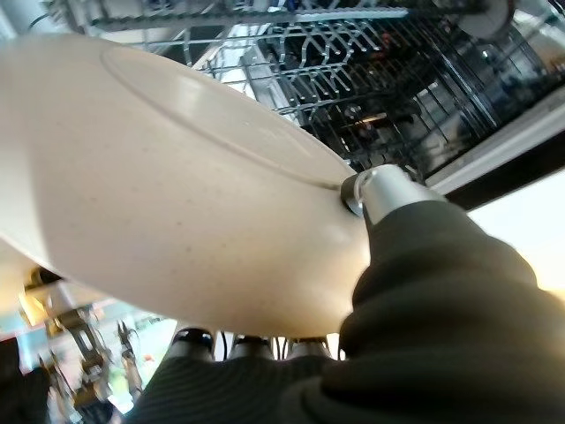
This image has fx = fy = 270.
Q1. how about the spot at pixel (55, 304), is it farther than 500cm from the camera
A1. no

